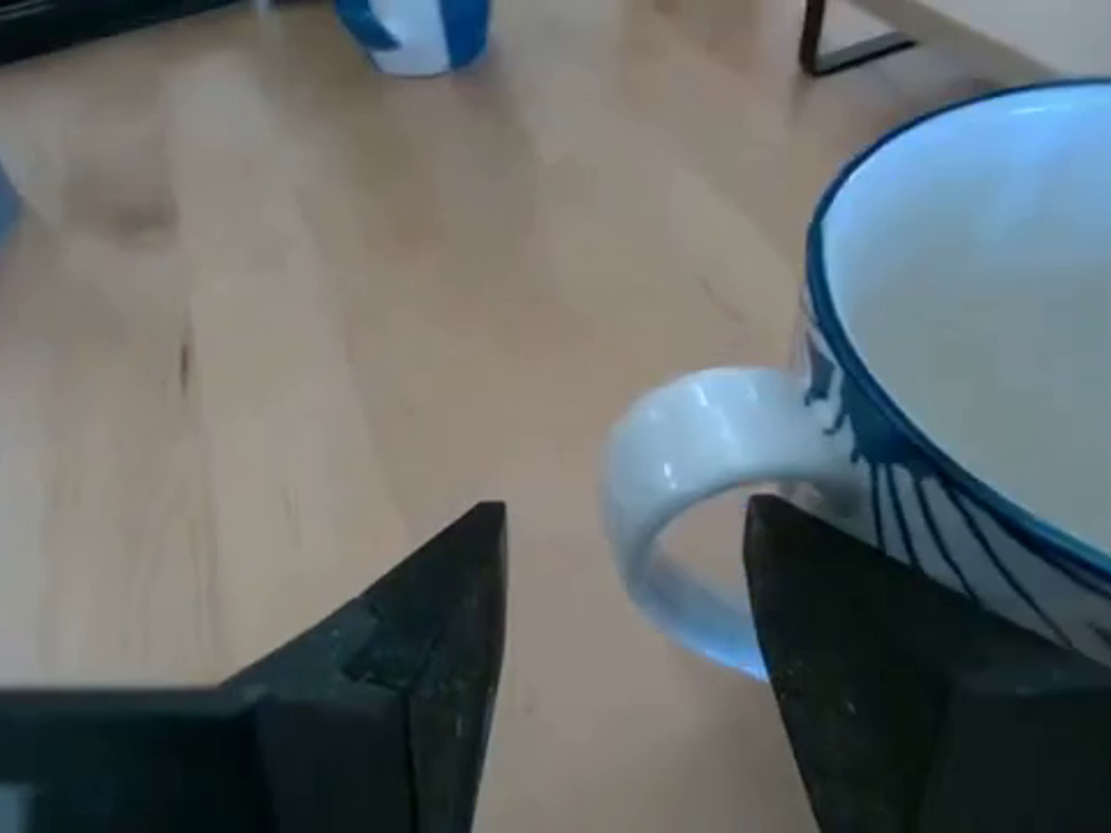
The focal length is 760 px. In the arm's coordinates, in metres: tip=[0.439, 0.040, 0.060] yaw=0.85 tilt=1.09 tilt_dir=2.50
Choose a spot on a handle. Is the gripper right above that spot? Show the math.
Handle: at (725, 447)
Where the gripper would land: (650, 715)
Offset right in the image ≈ 0.013 m
Offset up in the image ≈ 0.000 m
Image right, in the arm's axes = (cos(yaw), sin(yaw)) = (cos(0.85), sin(0.85)) = (0.660, 0.751)
Image up, in the arm's axes = (-sin(yaw), cos(yaw)) = (-0.751, 0.660)
Move = offset right · image right + offset up · image up = 0.013 · (0.660, 0.751) + 0.000 · (-0.751, 0.660) = (0.009, 0.010) m
Goal = tip + move = (0.439, 0.040) + (0.009, 0.010) = (0.448, 0.050) m
Length of the move = √(0.009² + 0.010²) = 0.013 m
Lined up (within 0.02 m)? 0.013 < 0.02, so yes
